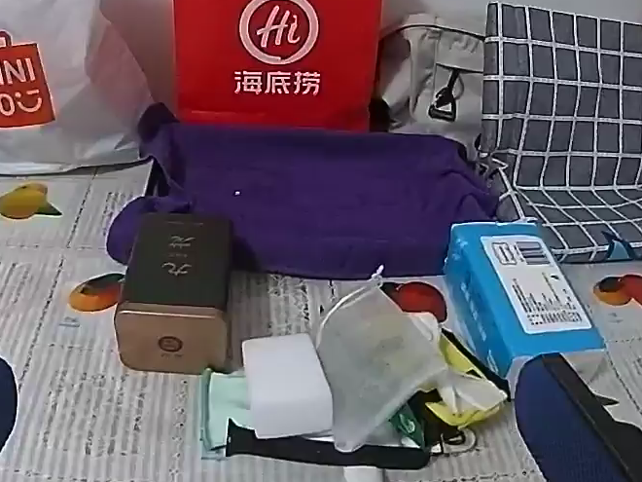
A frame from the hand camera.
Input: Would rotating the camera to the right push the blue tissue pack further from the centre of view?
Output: No.
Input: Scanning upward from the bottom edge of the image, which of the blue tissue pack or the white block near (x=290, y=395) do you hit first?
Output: The white block.
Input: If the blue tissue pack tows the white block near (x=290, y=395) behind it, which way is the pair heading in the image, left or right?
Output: Right.
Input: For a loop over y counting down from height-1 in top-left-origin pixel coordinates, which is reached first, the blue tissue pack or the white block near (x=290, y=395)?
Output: The white block.
